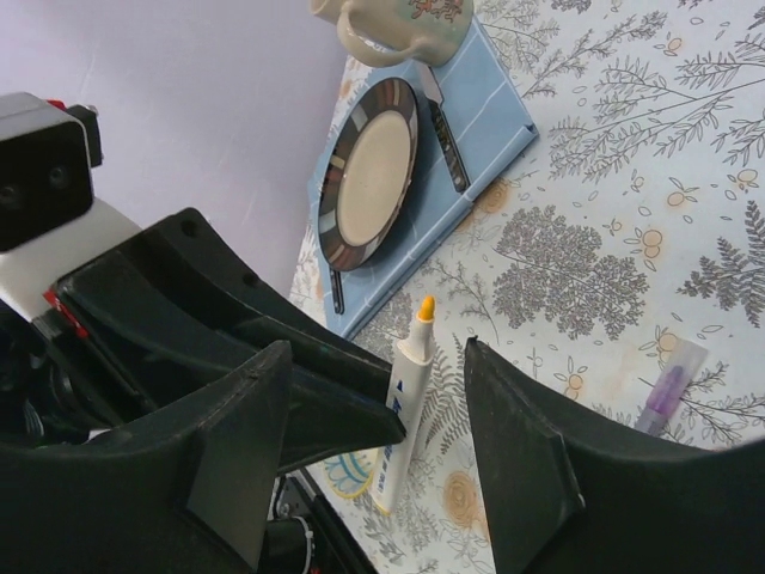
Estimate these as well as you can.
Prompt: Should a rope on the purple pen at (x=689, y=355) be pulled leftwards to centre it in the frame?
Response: yes

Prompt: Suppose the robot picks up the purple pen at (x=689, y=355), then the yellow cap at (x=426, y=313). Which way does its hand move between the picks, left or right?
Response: left

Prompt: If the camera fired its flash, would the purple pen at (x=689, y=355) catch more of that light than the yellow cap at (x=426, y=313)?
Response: no

